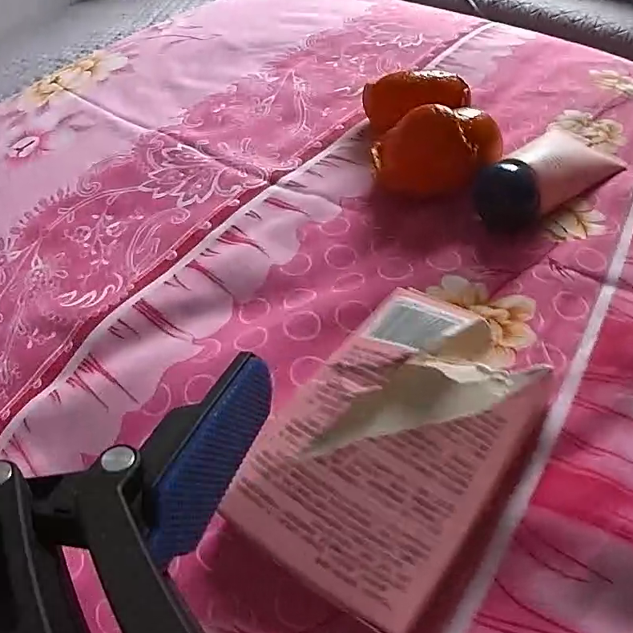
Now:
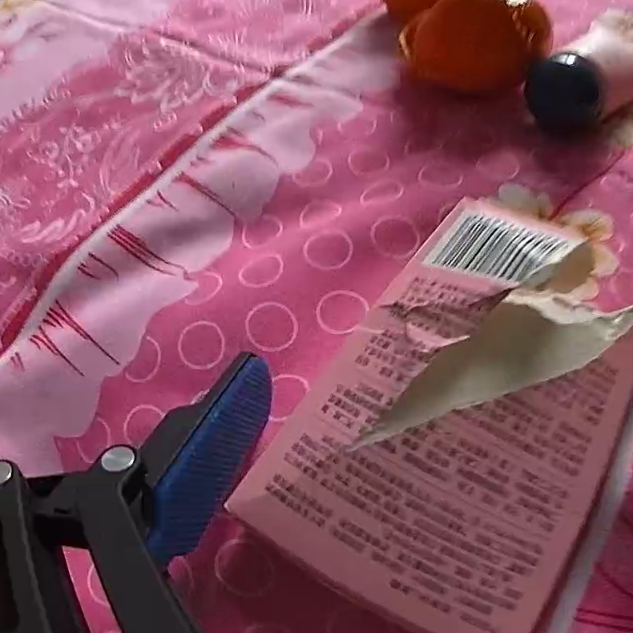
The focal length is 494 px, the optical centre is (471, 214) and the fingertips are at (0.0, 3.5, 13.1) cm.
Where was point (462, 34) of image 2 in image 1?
[419, 149]
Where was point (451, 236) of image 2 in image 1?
[383, 316]
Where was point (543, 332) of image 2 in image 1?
[443, 387]
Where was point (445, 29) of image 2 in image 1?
[405, 144]
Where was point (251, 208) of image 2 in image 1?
[246, 291]
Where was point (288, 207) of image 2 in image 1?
[275, 291]
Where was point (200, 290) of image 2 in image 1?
[204, 352]
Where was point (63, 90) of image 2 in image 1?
[94, 182]
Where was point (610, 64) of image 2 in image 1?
[549, 167]
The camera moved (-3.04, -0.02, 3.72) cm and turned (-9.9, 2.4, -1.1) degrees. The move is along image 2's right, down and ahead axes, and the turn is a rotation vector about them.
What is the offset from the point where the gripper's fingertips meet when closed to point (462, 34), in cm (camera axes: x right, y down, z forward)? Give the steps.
Match in image 1: (419, 149)
Lens distortion: small
Corrected for the turn = (419, 149) rotated by (9.9, -2.4, 1.1) degrees = (398, 57)
Shift in x = 398 − 462 = -64 px
Pixels from centre = 398 − 471 = -73 px
Depth = (focal length × move right − pixels from centre × move ahead) / shift = (494 × (-3.04) − (-73) × 3.72) / (-64) = (-1501.76 − (-271.56)) / (-64) = -1230.2 / (-64) = 19.2 cm
Right of the camera ≈ -0.4 cm
Down from the camera ≈ -7.3 cm
Offset = (right, down, depth) − fingertips = (-0.4, -7.3, 19.2) − (0.0, 3.5, 13.1) = (-0.4, -10.8, 6.1) cm
Between the fingers? no
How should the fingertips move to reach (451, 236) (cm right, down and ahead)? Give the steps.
Match in image 1: (383, 316)
Lens distortion: small
Corrected for the turn = (383, 316) rotated by (9.9, -2.4, 1.1) degrees = (362, 228)
Shift in x = 362 − 451 = -89 px
Pixels from centre = 362 − 471 = -109 px
Depth = (focal length × move right − pixels from centre × move ahead) / shift = (494 × (-3.04) − (-109) × 3.72) / (-89) = (-1501.76 − (-405.48)) / (-89) = -1096.28 / (-89) = 12.3 cm
Right of the camera = (x − centre x) × depth / focal length = (451 − 471) × 12.3 / 494 = -0.5 cm
Down from the camera = (y − centre y) × depth / focal length = (236 − 214) × 12.3 / 494 = 0.5 cm
Offset = (right, down, depth) − fingertips = (-0.5, 0.5, 12.3) − (0.0, 3.5, 13.1) = (-0.5, -3.0, -0.8) cm
Between the fingers? no
